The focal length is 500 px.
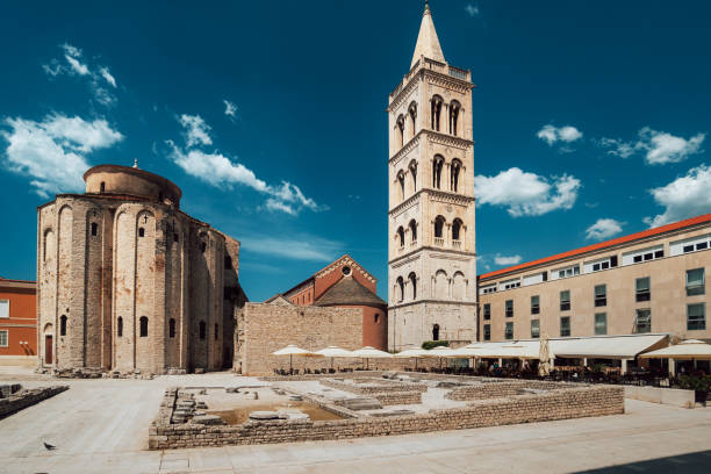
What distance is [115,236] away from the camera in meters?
43.4

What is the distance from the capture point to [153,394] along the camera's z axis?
83.3 ft

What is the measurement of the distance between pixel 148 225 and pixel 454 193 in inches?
1185

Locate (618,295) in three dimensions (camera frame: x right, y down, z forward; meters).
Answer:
(20.20, 4.50, 38.03)

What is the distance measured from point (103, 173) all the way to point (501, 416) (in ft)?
151

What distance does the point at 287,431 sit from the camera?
41.9 feet

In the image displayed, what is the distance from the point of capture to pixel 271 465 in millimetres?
10750

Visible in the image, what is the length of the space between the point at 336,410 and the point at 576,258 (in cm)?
3488

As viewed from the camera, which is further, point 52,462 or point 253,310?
point 253,310

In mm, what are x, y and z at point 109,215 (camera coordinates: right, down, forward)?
(-21686, -1897, 43719)

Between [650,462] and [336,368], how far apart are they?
98.7ft

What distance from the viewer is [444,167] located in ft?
171

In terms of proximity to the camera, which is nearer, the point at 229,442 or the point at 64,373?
the point at 229,442

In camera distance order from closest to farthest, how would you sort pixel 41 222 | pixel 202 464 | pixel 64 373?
pixel 202 464 → pixel 64 373 → pixel 41 222

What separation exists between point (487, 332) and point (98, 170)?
144 feet

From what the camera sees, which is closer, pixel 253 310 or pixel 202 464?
pixel 202 464

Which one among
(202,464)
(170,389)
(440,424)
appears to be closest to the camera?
(202,464)

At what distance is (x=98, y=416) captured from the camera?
17391mm

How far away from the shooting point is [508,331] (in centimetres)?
5069

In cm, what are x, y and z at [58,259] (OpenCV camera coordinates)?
(-2509, 192, 4188)

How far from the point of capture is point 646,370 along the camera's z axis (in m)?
29.2

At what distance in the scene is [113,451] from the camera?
12.0 m

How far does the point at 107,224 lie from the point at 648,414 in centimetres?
4197
